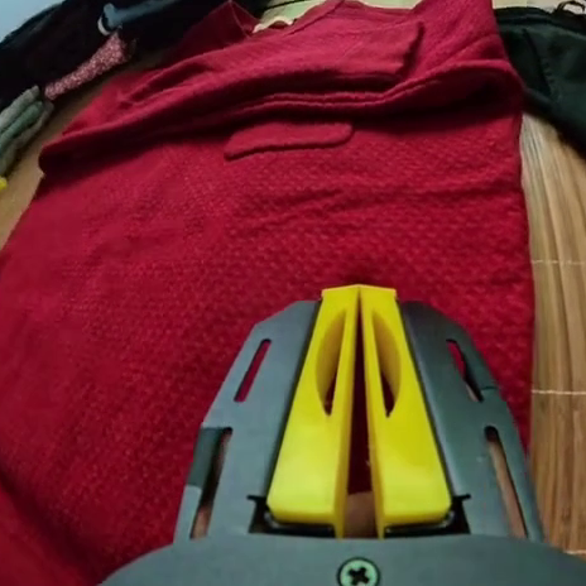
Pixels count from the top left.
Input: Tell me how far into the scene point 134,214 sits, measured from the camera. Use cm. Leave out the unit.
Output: 33.6
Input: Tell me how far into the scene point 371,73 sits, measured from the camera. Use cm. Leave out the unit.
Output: 28.9
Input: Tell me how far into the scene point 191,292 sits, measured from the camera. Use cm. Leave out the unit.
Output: 24.8
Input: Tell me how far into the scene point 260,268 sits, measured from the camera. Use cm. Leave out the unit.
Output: 23.7
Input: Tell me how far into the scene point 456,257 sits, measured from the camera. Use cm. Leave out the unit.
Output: 18.9
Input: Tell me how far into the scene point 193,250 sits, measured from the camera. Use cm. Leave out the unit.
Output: 27.1
